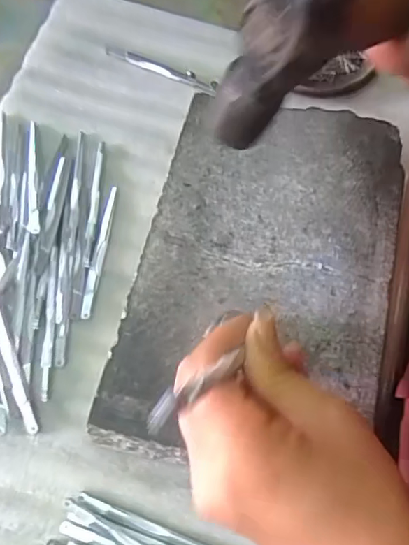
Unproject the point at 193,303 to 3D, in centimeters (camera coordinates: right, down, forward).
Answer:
(-0.6, 1.9, 29.1)

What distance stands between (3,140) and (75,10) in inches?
5.63

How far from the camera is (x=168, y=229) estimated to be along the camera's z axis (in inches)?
12.20

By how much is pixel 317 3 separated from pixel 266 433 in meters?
0.132

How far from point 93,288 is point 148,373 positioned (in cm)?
9.9

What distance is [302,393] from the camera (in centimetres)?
19.7

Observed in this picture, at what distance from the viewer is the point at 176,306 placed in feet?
0.950

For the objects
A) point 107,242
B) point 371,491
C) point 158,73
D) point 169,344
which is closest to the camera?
point 371,491

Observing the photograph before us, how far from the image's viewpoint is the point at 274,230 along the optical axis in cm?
31.1

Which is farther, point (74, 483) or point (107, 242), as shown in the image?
point (107, 242)

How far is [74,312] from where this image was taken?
1.123ft

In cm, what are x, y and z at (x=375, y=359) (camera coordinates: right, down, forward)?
(9.9, 5.1, 27.8)

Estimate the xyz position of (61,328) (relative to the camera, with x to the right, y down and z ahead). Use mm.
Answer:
(-92, 38, 337)

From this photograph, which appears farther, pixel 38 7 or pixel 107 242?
pixel 38 7

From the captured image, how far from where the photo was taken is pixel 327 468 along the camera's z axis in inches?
6.67

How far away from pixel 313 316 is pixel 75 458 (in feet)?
0.553

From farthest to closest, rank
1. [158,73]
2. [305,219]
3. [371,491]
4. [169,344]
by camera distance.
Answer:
[158,73] → [305,219] → [169,344] → [371,491]

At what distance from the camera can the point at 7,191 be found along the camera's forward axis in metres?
0.379

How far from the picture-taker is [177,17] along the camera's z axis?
450 mm

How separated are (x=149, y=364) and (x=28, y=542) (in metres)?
0.129

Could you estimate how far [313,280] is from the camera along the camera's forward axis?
29.8 centimetres

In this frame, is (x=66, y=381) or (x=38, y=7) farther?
(x=38, y=7)

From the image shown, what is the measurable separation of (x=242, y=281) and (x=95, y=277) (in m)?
0.113
